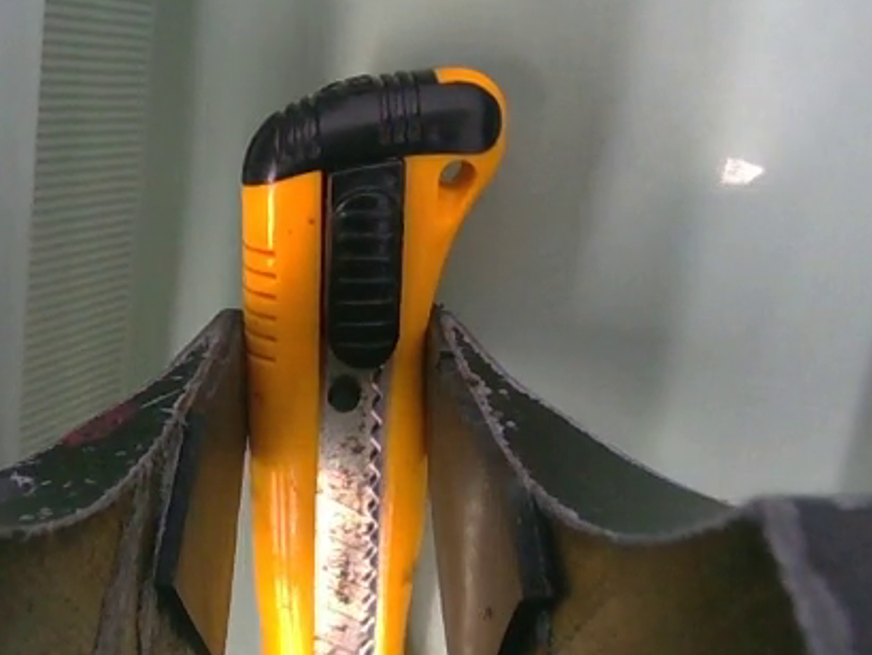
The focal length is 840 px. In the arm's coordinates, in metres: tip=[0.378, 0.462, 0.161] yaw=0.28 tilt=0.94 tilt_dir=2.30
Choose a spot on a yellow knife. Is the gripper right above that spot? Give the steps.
Yellow knife: at (351, 313)
Going straight down, the gripper lands at: (340, 326)
Gap right in the picture ≈ 0.013 m
Gap up in the picture ≈ 0.007 m
Picture right, in the arm's axes = (cos(yaw), sin(yaw)) = (cos(0.28), sin(0.28)) = (0.961, 0.276)
Picture up, in the arm's axes = (-sin(yaw), cos(yaw)) = (-0.276, 0.961)
Move = gap right · picture right + gap up · picture up = 0.013 · (0.961, 0.276) + 0.007 · (-0.276, 0.961) = (0.011, 0.010) m
New position = tip + move = (0.378, 0.462) + (0.011, 0.010) = (0.389, 0.472) m
Length of the move = √(0.011² + 0.010²) = 0.015 m
Lined up (within 0.02 m)? 0.015 < 0.02, so yes
